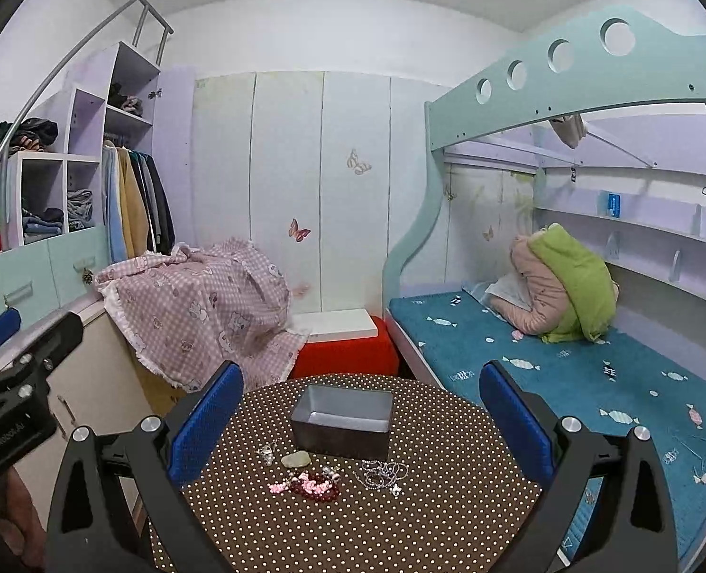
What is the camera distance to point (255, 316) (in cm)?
119.2

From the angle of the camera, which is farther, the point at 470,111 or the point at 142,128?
the point at 142,128

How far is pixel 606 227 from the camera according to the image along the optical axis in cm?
116.9

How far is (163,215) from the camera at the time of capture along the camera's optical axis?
1.26 meters

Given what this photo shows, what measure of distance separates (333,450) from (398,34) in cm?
211.2

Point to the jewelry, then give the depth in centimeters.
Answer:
(314,482), 33.6 centimeters

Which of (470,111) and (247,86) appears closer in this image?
(470,111)

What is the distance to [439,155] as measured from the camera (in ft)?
5.15

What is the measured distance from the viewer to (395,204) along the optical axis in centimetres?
165.7

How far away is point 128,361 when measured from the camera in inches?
35.61

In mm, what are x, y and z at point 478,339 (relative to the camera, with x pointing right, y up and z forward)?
(586, -251, 1273)

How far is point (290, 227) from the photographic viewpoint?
5.260 feet

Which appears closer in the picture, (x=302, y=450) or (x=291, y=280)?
(x=302, y=450)

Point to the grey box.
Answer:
[340, 422]

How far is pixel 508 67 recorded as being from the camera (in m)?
0.73

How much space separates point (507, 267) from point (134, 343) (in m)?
2.21

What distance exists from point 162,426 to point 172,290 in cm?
96.5

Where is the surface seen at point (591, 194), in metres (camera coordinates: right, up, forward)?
(1.444, 0.555, 1.271)

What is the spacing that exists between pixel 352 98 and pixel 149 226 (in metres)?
1.29
